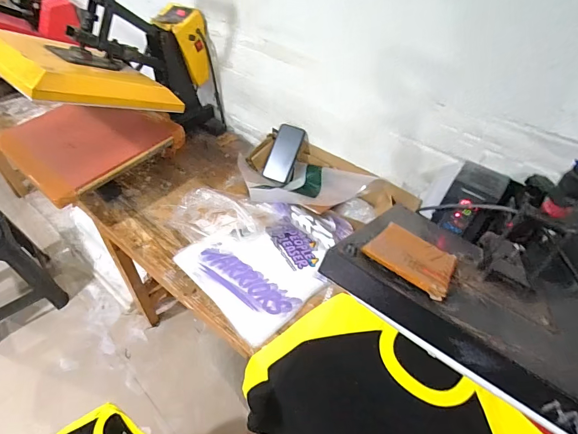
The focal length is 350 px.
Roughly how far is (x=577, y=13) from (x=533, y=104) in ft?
0.493

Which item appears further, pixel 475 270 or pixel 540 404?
pixel 475 270

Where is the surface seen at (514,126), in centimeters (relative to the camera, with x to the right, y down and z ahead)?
(43.9, -17.7, 71.9)

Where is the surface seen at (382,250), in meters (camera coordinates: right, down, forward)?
(0.114, 0.041, 0.444)

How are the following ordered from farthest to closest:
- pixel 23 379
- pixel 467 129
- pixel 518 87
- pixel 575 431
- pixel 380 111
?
pixel 23 379
pixel 380 111
pixel 467 129
pixel 518 87
pixel 575 431

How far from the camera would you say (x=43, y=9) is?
4.060 ft

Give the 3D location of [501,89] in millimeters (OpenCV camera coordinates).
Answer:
(406, -246, 704)

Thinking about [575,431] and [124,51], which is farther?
[124,51]

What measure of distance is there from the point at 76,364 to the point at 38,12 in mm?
1377

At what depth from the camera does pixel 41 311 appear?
1.400 meters

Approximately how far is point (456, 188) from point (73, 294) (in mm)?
1558

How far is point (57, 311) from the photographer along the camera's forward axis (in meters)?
1.420

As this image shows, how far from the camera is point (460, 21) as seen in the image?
68.0 cm

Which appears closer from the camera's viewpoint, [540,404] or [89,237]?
[540,404]

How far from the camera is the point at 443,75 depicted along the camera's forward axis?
74.4 cm

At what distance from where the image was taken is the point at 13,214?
179.5cm

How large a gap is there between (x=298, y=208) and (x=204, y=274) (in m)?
0.316

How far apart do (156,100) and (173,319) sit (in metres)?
0.965

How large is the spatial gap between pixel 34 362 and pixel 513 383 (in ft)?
5.373

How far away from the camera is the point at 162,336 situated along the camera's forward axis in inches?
55.97

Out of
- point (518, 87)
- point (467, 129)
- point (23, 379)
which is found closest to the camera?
point (518, 87)

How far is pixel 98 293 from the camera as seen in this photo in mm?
1508

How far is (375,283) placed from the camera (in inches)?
15.88
